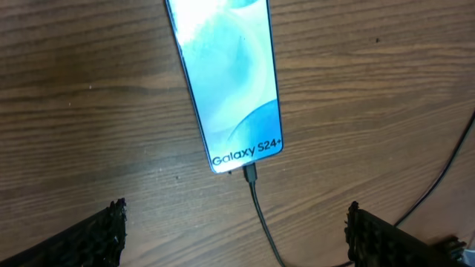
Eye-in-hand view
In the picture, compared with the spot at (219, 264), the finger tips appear higher.
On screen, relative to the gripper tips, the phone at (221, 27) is higher.
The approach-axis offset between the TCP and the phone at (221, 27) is 12.7 centimeters.
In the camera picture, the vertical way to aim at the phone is up.
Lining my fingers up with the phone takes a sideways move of 1.2 centimeters left.
